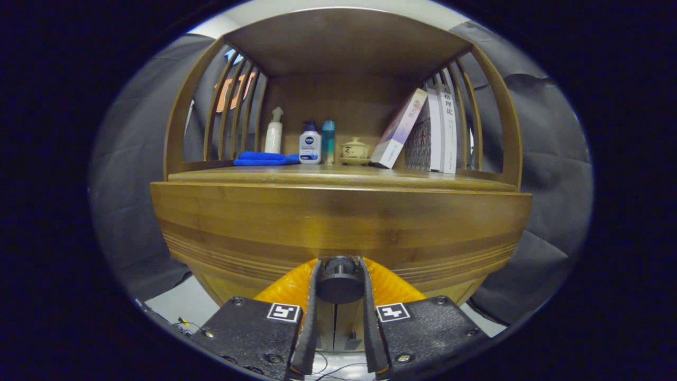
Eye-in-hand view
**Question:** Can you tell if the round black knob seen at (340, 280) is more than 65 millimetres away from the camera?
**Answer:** Yes.

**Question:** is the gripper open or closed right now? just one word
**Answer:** open

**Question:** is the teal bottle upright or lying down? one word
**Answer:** upright

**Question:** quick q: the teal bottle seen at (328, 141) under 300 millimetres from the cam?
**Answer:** No.

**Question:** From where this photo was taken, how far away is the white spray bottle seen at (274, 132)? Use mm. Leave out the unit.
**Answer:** 423

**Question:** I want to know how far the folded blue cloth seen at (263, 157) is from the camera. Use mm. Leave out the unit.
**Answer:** 346

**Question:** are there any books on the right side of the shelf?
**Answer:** yes, there are some books on the right.

